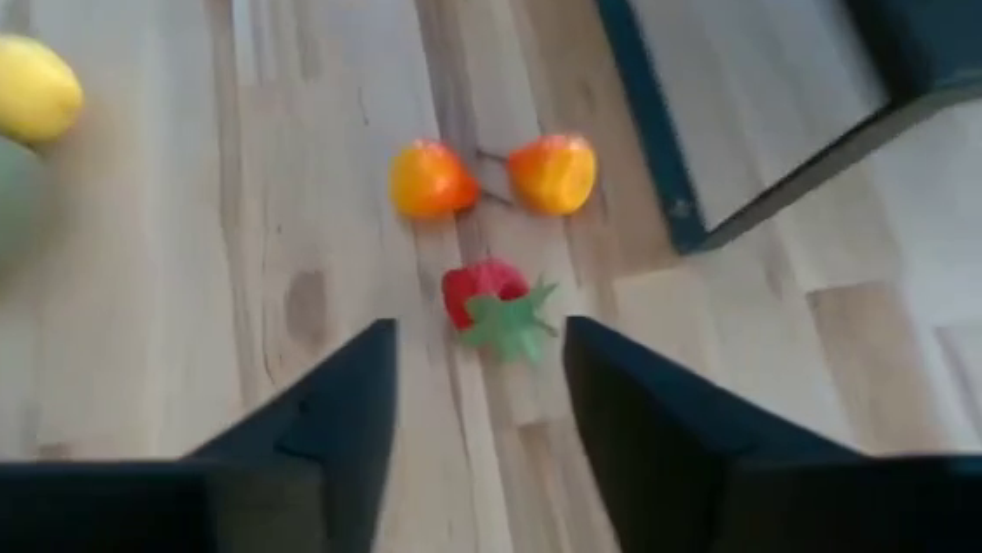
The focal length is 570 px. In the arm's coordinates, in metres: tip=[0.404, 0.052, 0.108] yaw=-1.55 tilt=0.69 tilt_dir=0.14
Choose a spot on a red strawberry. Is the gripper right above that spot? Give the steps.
Red strawberry: at (492, 303)
Going straight down, the gripper lands at: (493, 383)
Error right in the image ≈ 0.001 m
Error up in the image ≈ 0.025 m
Image right, in the arm's axes = (cos(yaw), sin(yaw)) = (cos(-1.55), sin(-1.55)) = (0.021, -1.000)
Image up, in the arm's axes = (-sin(yaw), cos(yaw)) = (1.000, 0.021)
Move = error right × image right + error up × image up = 0.001 × (0.021, -1.000) + 0.025 × (1.000, 0.021) = (0.025, 0.000) m
Goal = tip + move = (0.404, 0.052) + (0.025, 0.000) = (0.429, 0.052) m
Distance to move = √(0.025² + 0.000²) = 0.025 m
Lined up (within 0.02 m)? 0.025 ≥ 0.02, so no
